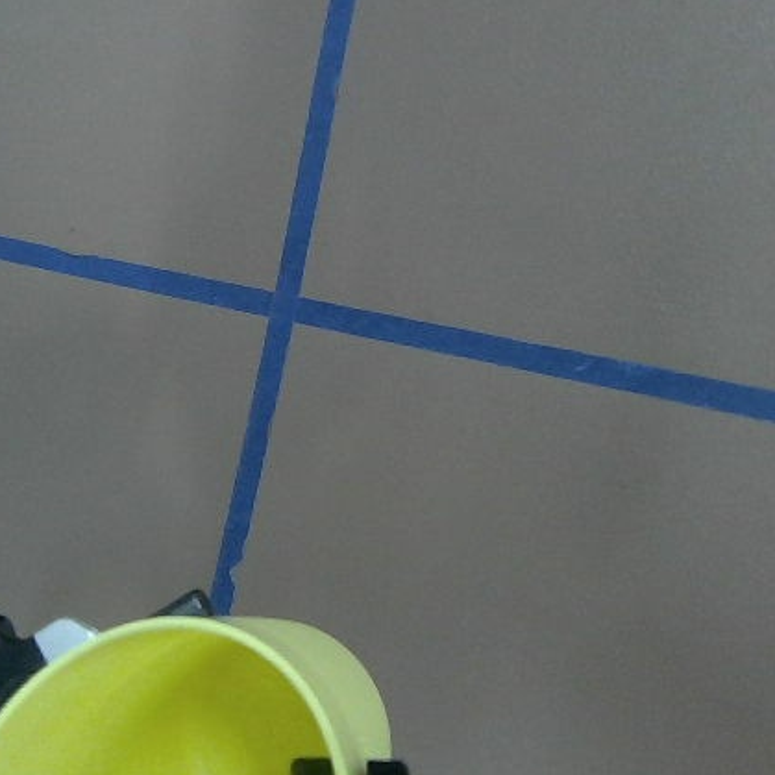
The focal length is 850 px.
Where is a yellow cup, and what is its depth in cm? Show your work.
Pixel: (167, 705)
Edge pixels: (6, 705), (381, 705)
Span in the image = 381 - 6 = 375 px
True span ≈ 7.8 cm
Distance from the camera = focal length · true span / span in the image = 850 · 7.8 / 375 = 17.7 cm
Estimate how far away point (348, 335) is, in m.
0.318
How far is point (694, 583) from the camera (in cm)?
27.9
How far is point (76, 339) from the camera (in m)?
0.355
